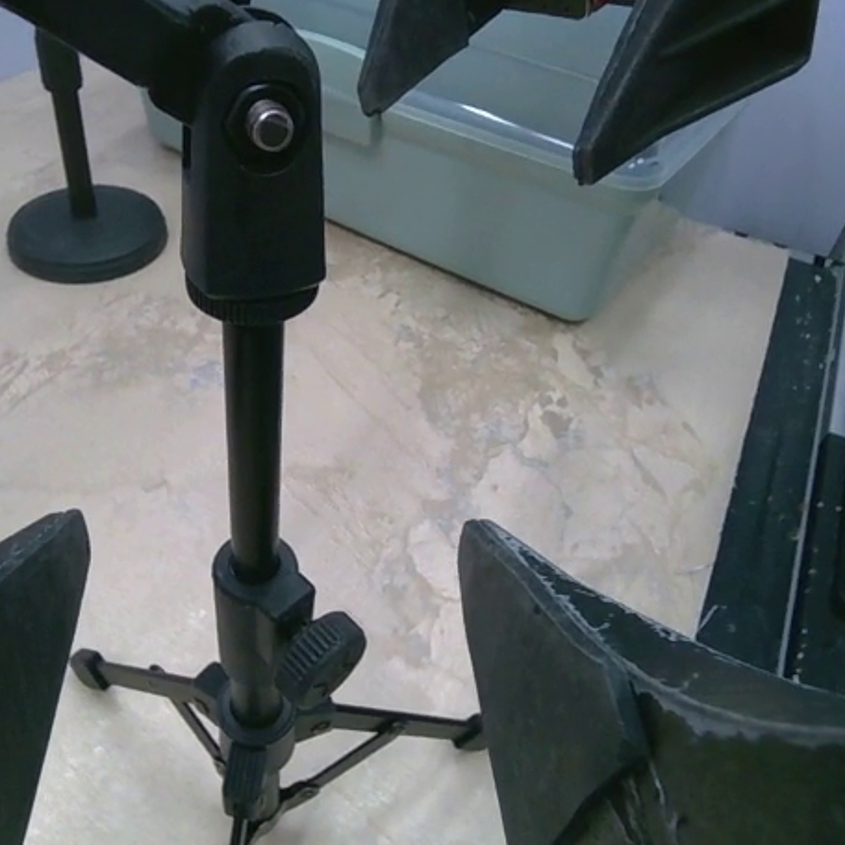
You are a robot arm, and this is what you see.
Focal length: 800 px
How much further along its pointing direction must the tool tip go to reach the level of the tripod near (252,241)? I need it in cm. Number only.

1.0

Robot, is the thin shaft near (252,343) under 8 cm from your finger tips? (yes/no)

Yes

